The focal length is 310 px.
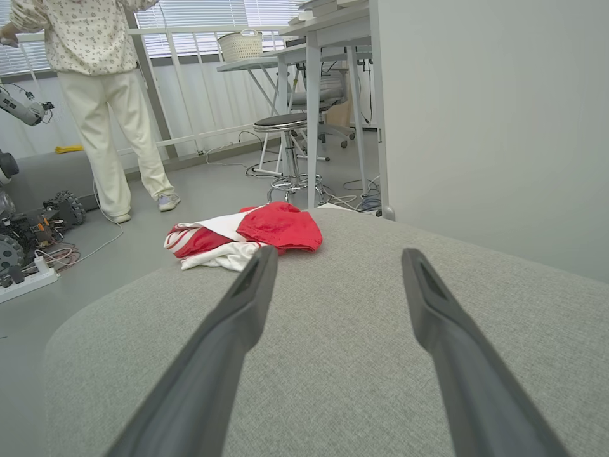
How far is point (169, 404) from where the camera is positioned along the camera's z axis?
59 mm

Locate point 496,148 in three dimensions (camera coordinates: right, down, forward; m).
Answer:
(0.361, -0.150, 0.557)

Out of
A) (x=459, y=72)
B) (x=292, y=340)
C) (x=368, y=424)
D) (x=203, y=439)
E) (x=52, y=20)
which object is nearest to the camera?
(x=203, y=439)

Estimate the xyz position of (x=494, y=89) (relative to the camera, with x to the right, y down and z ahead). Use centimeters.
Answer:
(33.7, -24.7, 52.1)

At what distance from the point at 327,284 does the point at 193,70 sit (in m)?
2.999

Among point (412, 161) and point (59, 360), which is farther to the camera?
point (412, 161)

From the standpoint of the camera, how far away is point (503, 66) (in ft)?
1.628

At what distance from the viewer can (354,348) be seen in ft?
0.911

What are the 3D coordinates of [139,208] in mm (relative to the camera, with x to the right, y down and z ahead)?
(-1106, -134, 2165)

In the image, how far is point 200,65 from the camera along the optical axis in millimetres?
2808

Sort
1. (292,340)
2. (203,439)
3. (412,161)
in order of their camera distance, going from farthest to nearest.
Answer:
(412,161)
(292,340)
(203,439)

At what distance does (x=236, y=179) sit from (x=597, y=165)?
2160mm

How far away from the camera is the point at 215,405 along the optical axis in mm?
64

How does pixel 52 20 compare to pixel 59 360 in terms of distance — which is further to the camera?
pixel 52 20

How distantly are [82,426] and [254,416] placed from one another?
16.9cm

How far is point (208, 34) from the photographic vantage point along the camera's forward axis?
2772mm

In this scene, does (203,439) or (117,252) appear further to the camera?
(117,252)

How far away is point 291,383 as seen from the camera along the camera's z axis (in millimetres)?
261

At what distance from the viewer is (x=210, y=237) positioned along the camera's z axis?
49.0 cm

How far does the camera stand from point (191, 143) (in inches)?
116.86

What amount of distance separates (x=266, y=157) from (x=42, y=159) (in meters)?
1.492

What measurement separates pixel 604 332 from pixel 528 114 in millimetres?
397

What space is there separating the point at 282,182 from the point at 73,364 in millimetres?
1497
